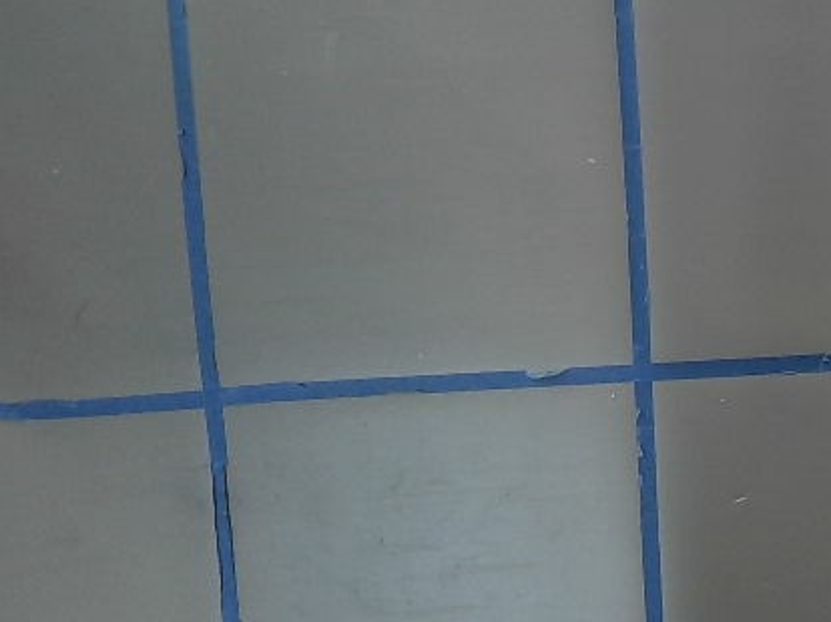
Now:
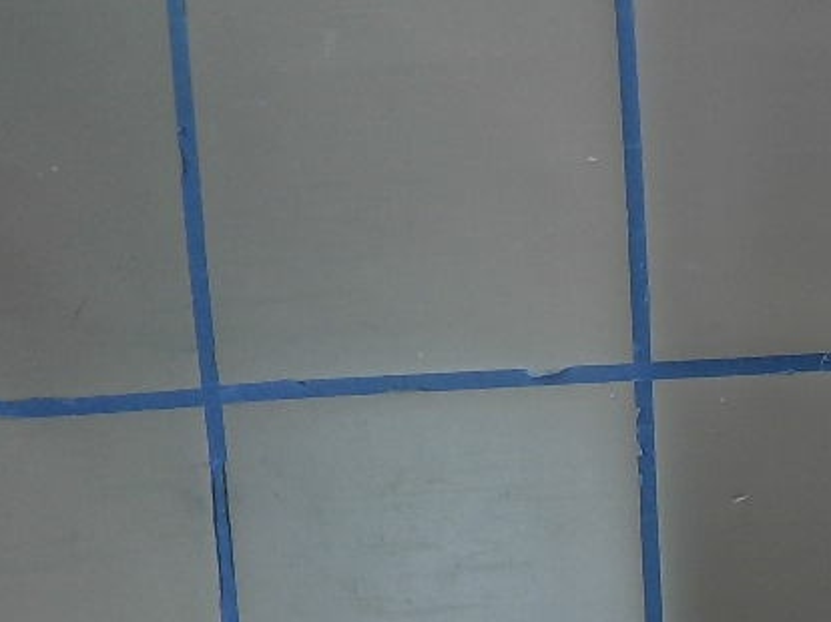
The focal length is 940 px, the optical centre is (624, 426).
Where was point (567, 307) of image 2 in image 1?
[567, 309]
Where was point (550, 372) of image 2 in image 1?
[550, 373]
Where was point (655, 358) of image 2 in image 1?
[655, 359]
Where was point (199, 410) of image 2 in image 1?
[200, 412]
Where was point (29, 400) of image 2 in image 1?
[30, 402]
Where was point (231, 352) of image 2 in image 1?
[232, 353]
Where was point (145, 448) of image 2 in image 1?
[146, 450]
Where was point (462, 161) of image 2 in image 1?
[462, 163]
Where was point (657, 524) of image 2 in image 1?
[657, 525]
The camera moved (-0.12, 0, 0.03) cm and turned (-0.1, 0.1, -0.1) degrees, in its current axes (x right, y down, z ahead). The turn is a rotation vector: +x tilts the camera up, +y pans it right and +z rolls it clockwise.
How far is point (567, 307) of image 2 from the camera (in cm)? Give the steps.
Same point in image 1: (567, 309)
Lens distortion: small
With the camera's turn undone = (567, 309) rotated by (0.1, -0.1, 0.1) degrees = (566, 307)
Disparity in x = 566 - 567 = -1 px, too small to triangulate
Estimated depth ≈ 50.7 cm
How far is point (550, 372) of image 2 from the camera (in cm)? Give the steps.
Same point in image 1: (550, 373)
Lens distortion: small
With the camera's turn undone = (550, 373) rotated by (0.1, -0.1, 0.1) degrees = (548, 371)
Disparity in x = 548 - 550 = -2 px, too small to triangulate
Estimated depth ≈ 51.1 cm
